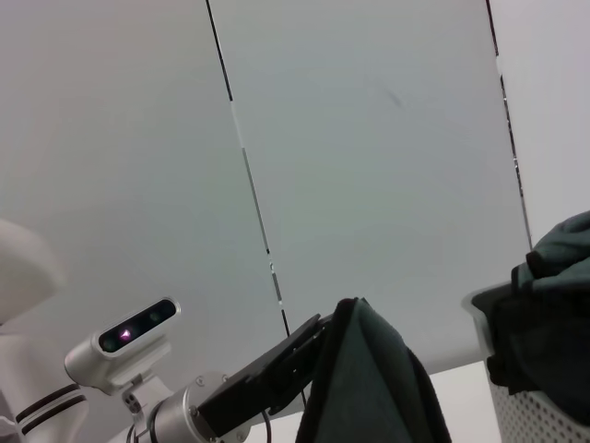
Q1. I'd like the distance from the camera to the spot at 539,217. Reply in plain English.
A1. The distance from the camera to the spot at 539,217 is 81.8 cm.

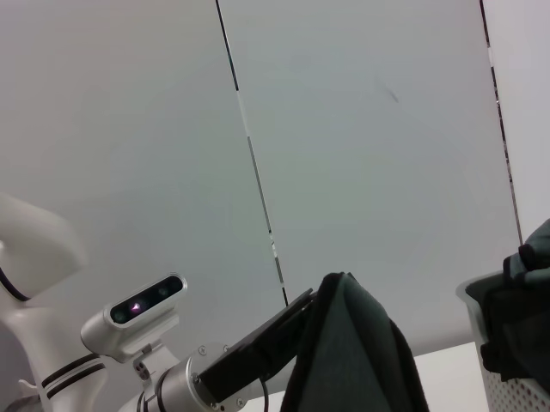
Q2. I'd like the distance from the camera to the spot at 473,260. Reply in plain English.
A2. The distance from the camera to the spot at 473,260 is 83.7 cm.

